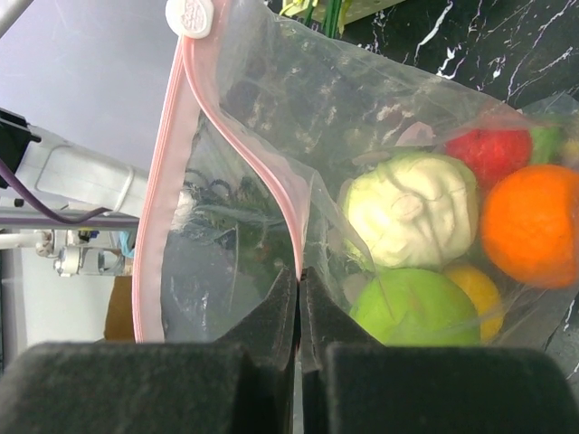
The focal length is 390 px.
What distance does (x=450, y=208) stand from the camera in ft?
0.78

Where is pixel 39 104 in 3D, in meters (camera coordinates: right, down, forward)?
(-0.416, -0.188, 0.668)

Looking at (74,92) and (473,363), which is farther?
(74,92)

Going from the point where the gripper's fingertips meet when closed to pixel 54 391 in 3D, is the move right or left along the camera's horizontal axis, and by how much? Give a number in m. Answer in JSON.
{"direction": "left", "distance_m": 0.023}

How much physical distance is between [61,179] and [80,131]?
0.37 metres

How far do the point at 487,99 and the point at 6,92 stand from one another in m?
0.70

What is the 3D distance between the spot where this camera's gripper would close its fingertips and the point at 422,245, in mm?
117

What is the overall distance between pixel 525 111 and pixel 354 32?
0.849 feet

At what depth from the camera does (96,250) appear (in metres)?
0.96

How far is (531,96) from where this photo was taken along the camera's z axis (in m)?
0.33

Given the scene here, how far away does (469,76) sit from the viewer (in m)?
0.38

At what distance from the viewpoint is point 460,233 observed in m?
0.24

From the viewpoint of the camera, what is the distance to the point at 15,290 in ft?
7.51

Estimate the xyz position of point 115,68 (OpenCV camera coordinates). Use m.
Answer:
(-0.296, -0.253, 0.679)

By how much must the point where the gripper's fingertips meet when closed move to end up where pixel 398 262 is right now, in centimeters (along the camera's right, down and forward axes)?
(6.3, 0.7, 8.9)

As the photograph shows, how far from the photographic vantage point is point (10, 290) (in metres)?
2.27

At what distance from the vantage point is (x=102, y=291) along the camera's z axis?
8.300 ft

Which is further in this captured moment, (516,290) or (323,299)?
(516,290)

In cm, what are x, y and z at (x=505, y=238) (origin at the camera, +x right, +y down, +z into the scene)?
(13.7, 1.3, 24.2)

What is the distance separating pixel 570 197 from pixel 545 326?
0.14 m

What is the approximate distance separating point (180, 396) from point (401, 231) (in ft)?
0.72

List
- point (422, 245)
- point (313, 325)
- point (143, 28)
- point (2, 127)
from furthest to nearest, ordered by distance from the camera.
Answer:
1. point (143, 28)
2. point (2, 127)
3. point (422, 245)
4. point (313, 325)

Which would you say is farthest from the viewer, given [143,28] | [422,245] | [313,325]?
[143,28]

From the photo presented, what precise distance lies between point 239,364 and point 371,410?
12mm

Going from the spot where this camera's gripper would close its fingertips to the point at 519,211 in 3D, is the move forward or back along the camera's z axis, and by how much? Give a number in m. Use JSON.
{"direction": "forward", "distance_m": 0.088}

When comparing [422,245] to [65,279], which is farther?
[65,279]

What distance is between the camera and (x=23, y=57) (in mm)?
613
